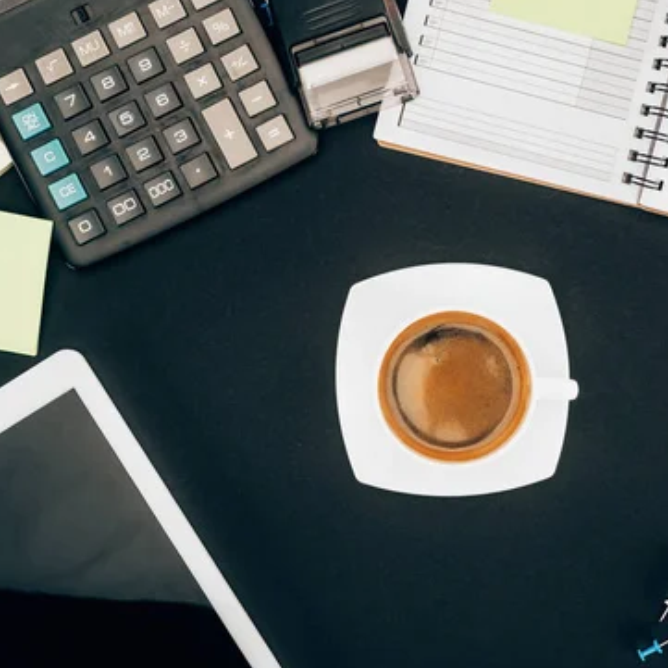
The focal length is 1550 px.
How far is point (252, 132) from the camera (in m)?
0.795
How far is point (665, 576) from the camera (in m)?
0.825
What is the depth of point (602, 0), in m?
0.817
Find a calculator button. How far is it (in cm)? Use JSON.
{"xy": [230, 134], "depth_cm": 79.2}
